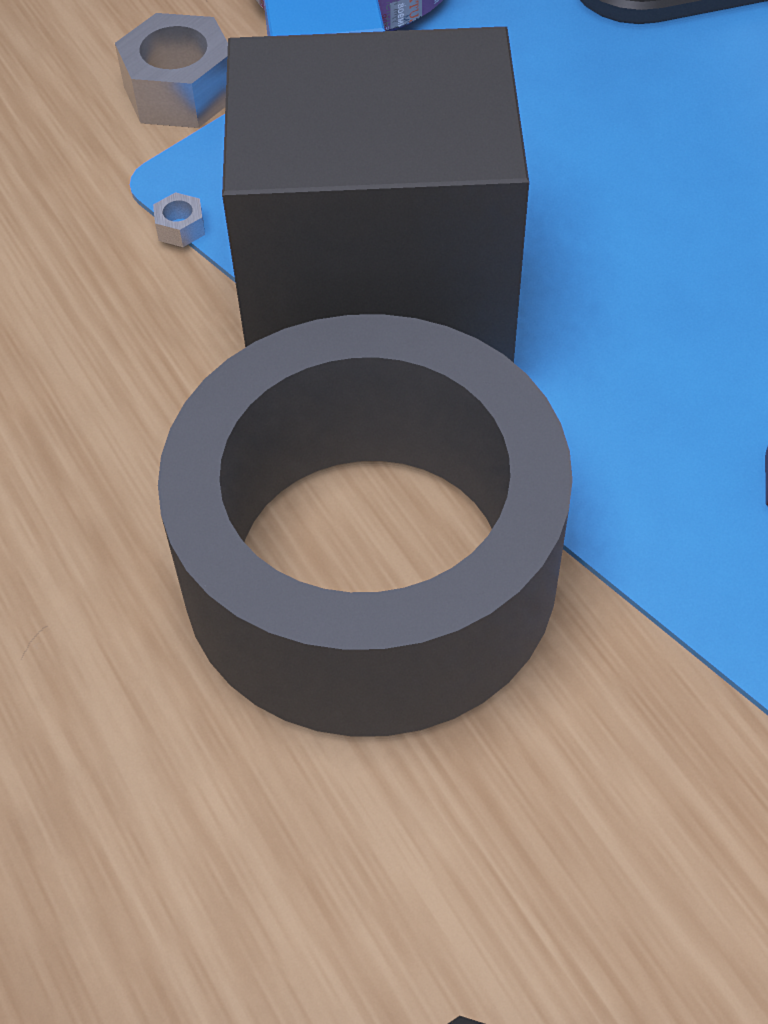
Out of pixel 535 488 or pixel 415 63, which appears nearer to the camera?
pixel 535 488

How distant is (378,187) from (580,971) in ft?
0.676

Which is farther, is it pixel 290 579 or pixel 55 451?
pixel 55 451

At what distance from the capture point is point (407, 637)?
0.337 m

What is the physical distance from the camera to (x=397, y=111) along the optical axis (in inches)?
15.25

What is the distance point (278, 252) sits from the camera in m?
0.389

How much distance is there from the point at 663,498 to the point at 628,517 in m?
0.013

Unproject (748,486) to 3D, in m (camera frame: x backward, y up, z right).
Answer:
(-0.419, 0.008, 0.109)

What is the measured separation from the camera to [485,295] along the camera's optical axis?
1.333 ft

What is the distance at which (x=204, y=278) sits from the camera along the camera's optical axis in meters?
0.476

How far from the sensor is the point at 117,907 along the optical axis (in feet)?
1.158

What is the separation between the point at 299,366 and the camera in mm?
386

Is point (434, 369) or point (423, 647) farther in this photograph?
point (434, 369)

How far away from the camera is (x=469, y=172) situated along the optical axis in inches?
14.68

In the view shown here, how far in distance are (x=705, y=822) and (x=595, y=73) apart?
29.6cm

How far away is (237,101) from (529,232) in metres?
0.129

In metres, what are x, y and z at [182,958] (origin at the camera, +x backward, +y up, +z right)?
(-0.345, -0.110, -0.050)

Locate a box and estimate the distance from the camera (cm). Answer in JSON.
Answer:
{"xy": [376, 179], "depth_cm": 37.2}
